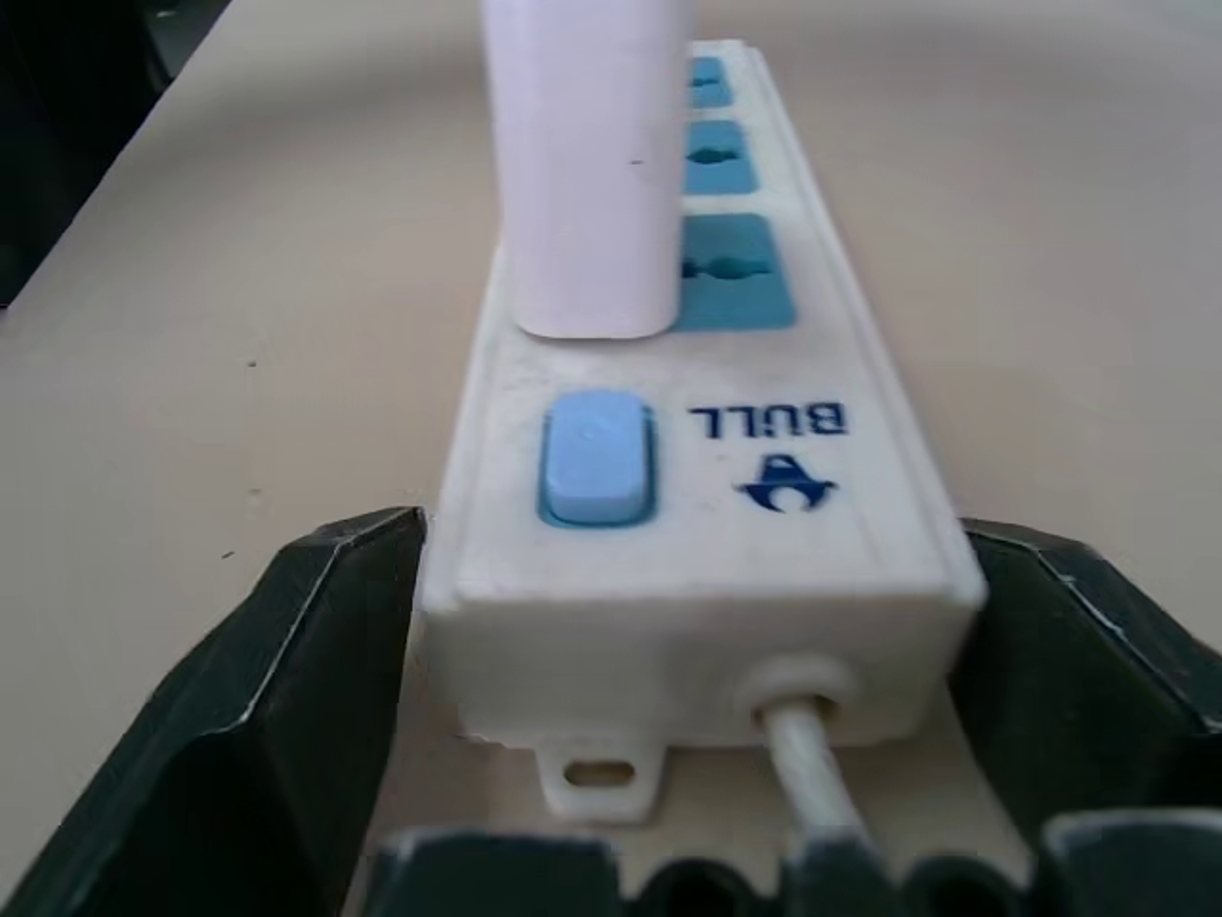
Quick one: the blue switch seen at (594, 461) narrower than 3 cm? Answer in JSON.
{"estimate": true}

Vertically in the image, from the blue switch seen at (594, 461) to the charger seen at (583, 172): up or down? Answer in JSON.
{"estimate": "up"}

